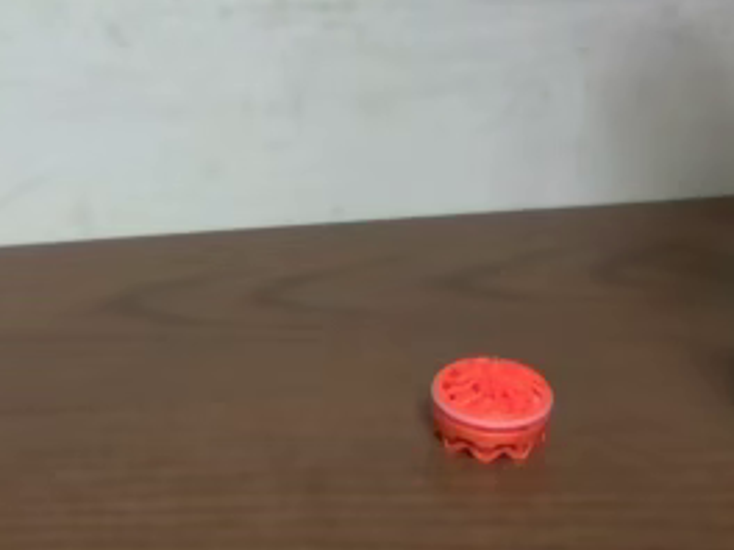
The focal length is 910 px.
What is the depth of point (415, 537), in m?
0.351
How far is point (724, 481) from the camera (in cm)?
37.0
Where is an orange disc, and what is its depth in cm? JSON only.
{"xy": [490, 393], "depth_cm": 39.2}
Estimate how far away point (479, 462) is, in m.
0.388
